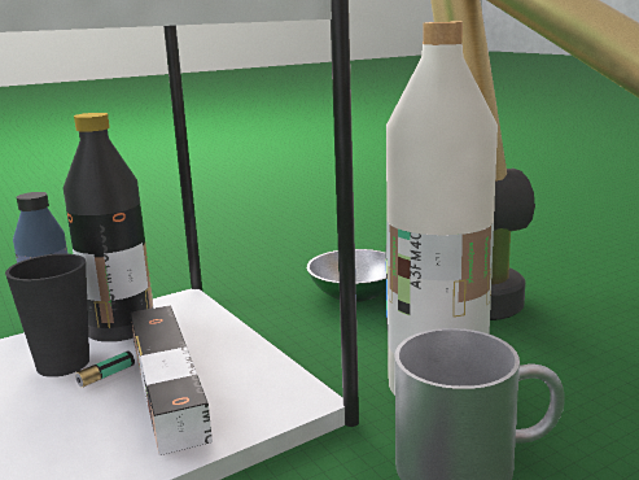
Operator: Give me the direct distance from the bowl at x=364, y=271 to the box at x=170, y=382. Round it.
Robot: Around 36 cm
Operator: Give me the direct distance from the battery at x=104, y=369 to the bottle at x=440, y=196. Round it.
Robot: Around 33 cm
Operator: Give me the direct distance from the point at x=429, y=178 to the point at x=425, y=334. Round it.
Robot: Around 12 cm
